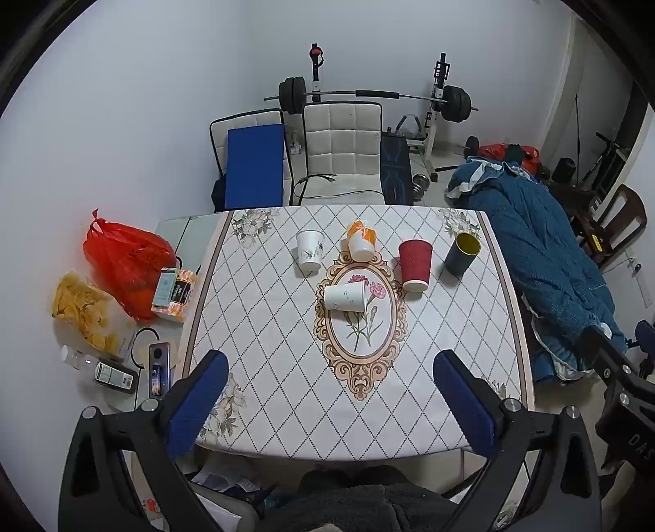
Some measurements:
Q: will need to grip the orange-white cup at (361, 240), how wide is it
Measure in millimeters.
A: 72 millimeters
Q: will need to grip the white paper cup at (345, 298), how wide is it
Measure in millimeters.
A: 61 millimeters
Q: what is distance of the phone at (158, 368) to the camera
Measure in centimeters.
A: 51.5 centimeters
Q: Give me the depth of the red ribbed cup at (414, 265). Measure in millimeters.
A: 573 millimeters
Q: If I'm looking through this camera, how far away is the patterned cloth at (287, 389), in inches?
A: 19.9 inches
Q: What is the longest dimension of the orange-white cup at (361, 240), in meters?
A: 0.106 meters
